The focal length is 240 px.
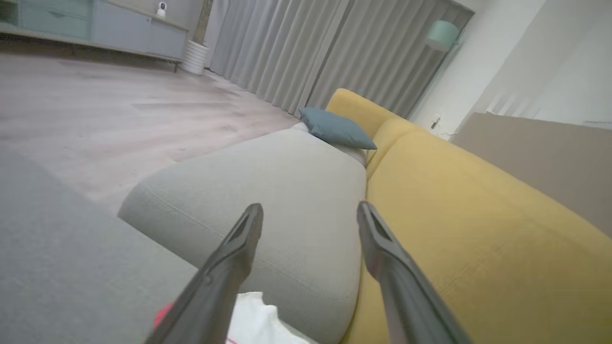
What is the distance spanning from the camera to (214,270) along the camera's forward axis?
0.245 feet

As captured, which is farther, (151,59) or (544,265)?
(151,59)

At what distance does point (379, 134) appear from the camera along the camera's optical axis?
78.94 inches

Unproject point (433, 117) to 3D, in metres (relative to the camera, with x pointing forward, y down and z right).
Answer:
(1.993, -0.633, 1.088)

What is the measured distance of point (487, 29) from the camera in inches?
72.04

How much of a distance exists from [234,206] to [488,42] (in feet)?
7.179

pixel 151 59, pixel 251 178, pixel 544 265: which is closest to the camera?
pixel 544 265

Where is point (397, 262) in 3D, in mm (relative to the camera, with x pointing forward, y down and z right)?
(76, 23, 29)

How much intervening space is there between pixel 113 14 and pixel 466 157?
2617 mm

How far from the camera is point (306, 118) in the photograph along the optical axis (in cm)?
159.3

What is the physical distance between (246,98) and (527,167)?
3032mm

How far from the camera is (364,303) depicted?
513 mm

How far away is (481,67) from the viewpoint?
5.067ft

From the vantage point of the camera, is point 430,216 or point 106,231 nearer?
point 106,231

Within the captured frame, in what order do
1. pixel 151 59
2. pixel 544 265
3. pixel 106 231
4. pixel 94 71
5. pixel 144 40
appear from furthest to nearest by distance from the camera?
1. pixel 151 59
2. pixel 144 40
3. pixel 94 71
4. pixel 106 231
5. pixel 544 265

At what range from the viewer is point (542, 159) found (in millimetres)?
691

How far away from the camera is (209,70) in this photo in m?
3.627

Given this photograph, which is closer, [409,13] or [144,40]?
[144,40]

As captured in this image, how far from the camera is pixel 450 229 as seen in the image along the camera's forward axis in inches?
15.21

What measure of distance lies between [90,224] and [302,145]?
88.8cm

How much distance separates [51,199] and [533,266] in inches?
27.07

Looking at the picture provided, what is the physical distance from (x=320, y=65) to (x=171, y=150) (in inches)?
103.84

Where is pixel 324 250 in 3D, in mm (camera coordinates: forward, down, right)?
(551, 137, 43)
